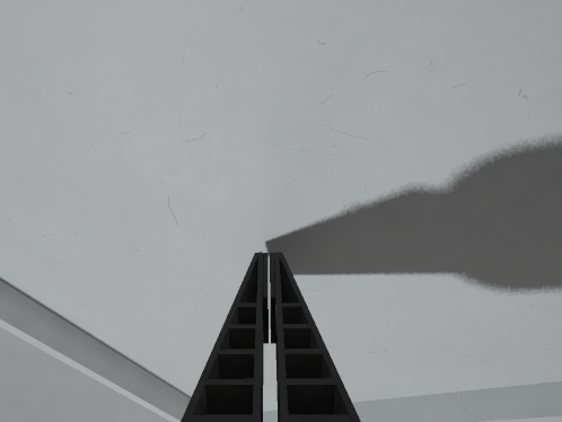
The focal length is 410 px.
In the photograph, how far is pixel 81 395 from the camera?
284 mm

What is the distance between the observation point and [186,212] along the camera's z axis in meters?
0.136

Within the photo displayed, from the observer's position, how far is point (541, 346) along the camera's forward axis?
0.171 metres

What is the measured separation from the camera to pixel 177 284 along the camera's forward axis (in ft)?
0.548

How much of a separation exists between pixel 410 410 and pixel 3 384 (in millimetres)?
281

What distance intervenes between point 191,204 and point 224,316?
0.226 feet

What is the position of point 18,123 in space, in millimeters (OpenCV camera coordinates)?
(-78, -26, 116)

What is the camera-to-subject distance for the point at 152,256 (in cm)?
15.5

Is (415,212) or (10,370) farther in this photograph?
(10,370)

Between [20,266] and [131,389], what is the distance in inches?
3.76

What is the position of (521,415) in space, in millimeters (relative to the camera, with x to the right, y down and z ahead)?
(108, 92, 187)

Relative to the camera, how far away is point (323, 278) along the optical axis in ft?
0.504

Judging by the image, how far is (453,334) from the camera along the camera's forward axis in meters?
0.171

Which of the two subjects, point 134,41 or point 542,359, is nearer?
point 134,41

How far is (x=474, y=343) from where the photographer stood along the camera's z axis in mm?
174

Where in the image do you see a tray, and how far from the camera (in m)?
[288, 133], 0.110 m

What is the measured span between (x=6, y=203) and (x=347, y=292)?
13.1 centimetres
